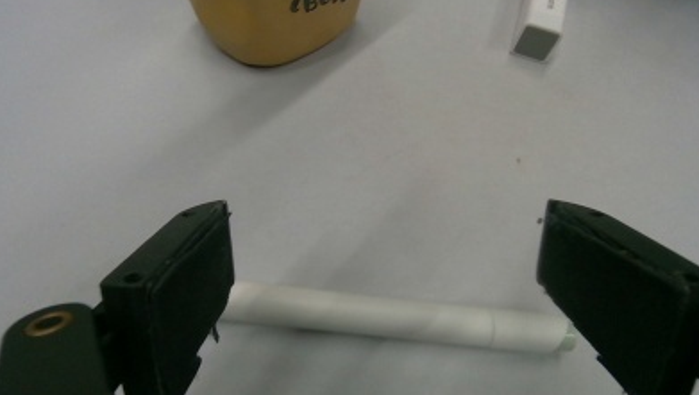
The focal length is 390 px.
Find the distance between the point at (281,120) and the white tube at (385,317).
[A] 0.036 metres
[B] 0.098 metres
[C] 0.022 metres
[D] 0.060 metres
B
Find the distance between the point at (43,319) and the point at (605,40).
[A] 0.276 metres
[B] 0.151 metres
A
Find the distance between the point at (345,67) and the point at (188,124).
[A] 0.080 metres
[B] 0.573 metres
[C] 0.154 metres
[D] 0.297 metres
A
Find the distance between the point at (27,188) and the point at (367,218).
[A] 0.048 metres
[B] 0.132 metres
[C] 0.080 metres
B
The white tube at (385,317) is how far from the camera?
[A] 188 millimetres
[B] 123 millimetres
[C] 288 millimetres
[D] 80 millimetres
B
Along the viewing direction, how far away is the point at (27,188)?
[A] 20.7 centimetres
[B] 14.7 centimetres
B
